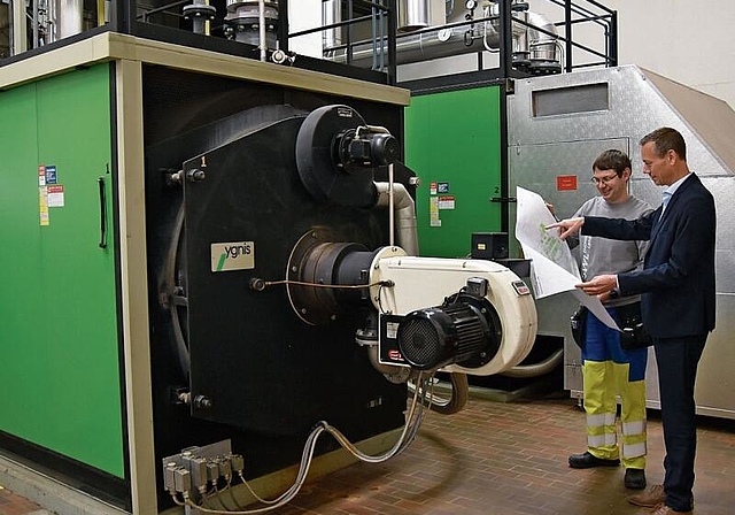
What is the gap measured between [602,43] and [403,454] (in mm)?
5652

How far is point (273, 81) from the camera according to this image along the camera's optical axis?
3350 millimetres

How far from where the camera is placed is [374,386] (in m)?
3.70

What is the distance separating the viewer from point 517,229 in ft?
9.91

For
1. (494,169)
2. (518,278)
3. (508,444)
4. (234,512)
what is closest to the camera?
(518,278)

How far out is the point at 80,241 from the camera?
10.2 feet

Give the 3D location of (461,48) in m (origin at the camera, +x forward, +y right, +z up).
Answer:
(7.14, 0.85, 1.89)

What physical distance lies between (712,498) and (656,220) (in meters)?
1.26

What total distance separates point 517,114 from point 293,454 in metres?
2.84

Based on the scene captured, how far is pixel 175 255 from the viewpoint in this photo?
3.02 metres

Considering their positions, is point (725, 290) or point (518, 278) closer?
point (518, 278)

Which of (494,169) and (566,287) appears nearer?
(566,287)

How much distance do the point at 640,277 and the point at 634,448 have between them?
3.13 feet

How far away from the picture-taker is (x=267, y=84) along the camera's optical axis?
3.40 m

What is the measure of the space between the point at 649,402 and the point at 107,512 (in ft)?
10.4

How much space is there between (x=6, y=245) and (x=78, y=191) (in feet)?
2.35

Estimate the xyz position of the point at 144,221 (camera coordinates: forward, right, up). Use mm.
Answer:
(2922, -829, 134)

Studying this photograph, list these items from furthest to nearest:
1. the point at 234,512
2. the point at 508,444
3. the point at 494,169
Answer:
1. the point at 494,169
2. the point at 508,444
3. the point at 234,512

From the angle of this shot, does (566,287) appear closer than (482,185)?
Yes

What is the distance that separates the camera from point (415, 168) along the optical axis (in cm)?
571

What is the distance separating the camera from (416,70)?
9344 millimetres

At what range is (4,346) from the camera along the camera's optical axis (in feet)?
11.9

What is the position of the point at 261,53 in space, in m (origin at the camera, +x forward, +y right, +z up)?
(3.36, -0.45, 0.87)
